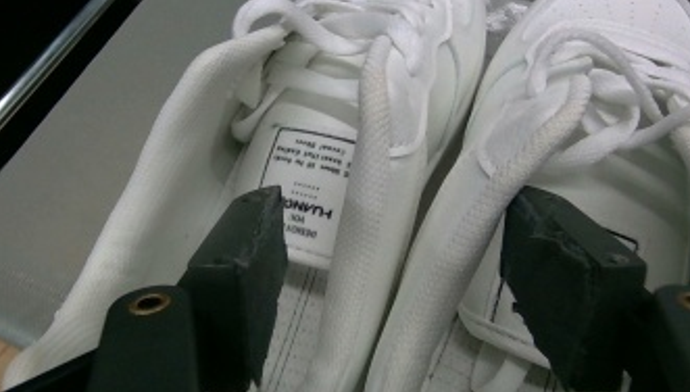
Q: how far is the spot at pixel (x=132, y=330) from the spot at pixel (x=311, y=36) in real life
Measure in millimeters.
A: 122 millimetres.
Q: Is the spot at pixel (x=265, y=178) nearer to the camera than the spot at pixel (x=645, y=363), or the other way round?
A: The spot at pixel (x=645, y=363).
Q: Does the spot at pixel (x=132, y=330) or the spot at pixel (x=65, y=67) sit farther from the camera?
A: The spot at pixel (x=65, y=67).
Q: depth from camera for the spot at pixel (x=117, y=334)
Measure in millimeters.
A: 61 millimetres.
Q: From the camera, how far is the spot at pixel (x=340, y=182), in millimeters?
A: 156 millimetres.
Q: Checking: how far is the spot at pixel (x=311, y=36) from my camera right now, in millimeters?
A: 158 millimetres.
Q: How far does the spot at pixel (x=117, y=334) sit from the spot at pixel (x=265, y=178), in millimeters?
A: 104 millimetres.
